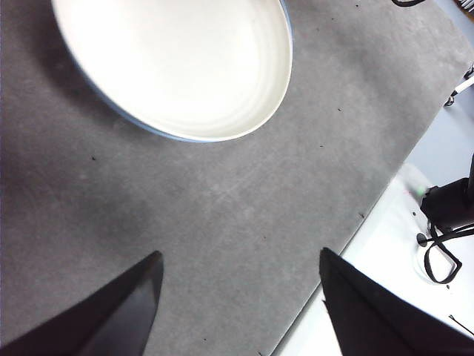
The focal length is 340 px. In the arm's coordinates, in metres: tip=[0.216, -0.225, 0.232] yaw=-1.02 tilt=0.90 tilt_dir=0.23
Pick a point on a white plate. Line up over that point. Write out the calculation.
White plate: pixel (193, 70)
Spot straight below the gripper: (155, 315)
Error right in the picture ≈ 0.001 m
Error up in the picture ≈ 0.226 m
Picture right, in the arm's axes = (cos(yaw), sin(yaw)) = (cos(-1.02), sin(-1.02)) = (0.523, -0.852)
Picture up, in the arm's axes = (-sin(yaw), cos(yaw)) = (0.852, 0.523)
Move = error right × picture right + error up × picture up = 0.001 × (0.523, -0.852) + 0.226 × (0.852, 0.523) = (0.193, 0.117) m
New position = tip + move = (0.216, -0.225) + (0.193, 0.117) = (0.409, -0.108) m
Length of the move = √(0.193² + 0.117²) = 0.226 m
Lined up before the move (within 0.02 m)? 0.226 ≥ 0.02, so no
